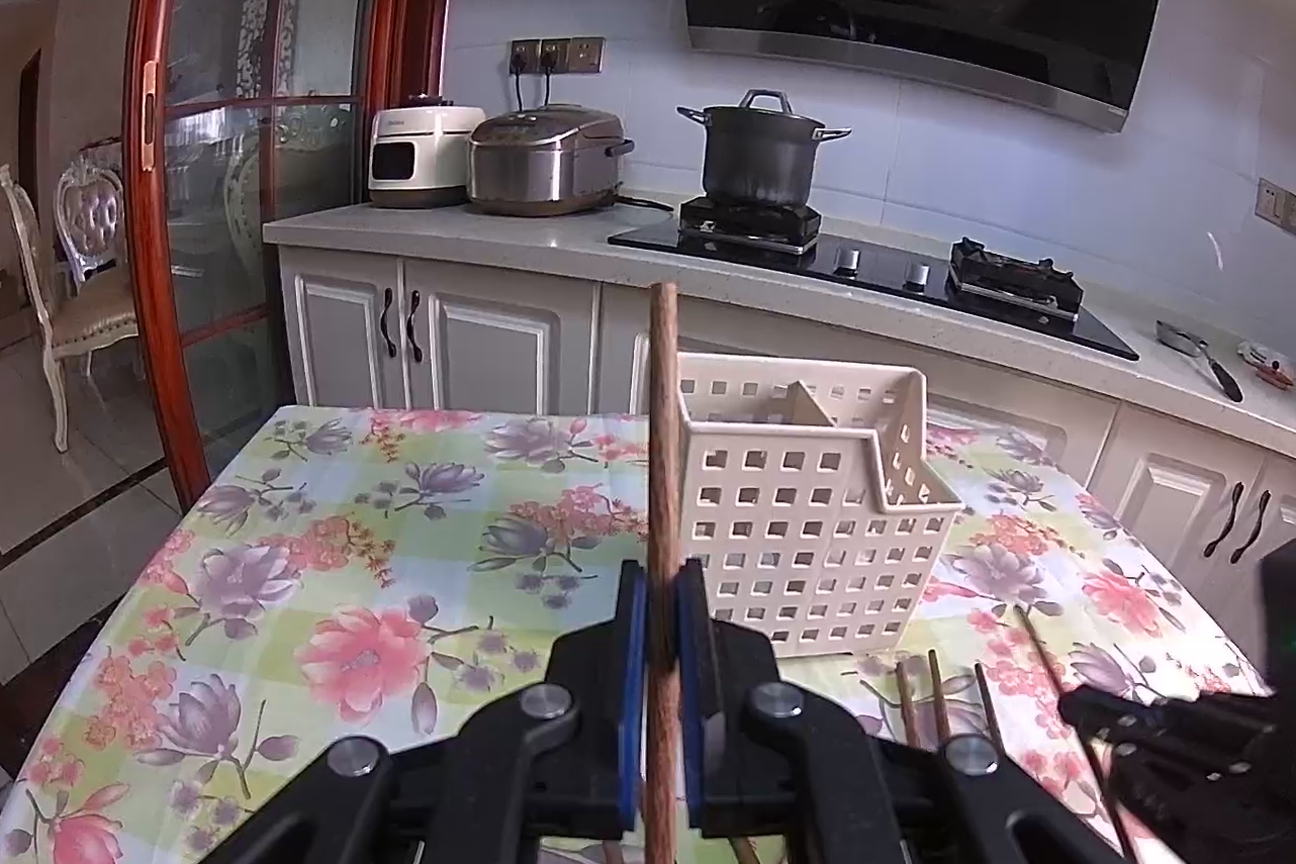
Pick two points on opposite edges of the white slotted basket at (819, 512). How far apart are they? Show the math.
Real size ≈ 16.1 cm
Edges: (820, 362), (822, 654)
Size in pixels = √((822 - 820)² + (654 - 362)²) = 292 px
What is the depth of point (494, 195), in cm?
107.1
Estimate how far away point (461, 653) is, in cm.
31.0
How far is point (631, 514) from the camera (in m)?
0.448
